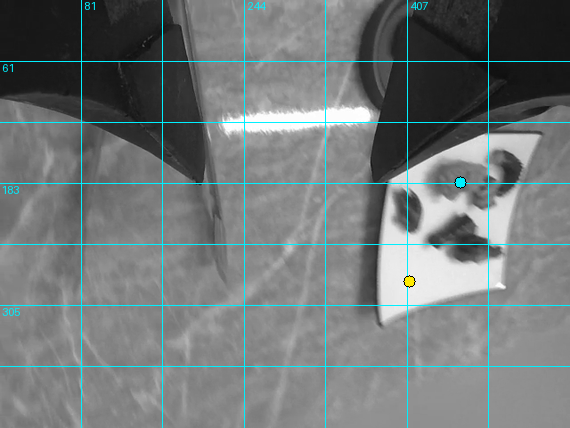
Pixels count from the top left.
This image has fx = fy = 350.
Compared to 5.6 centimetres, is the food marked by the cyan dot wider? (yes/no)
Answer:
no
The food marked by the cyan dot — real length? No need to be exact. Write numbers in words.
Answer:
six centimetres
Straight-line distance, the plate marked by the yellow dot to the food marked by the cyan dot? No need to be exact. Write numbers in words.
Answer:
thirteen centimetres
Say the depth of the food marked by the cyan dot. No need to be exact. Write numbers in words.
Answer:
thirty-six centimetres
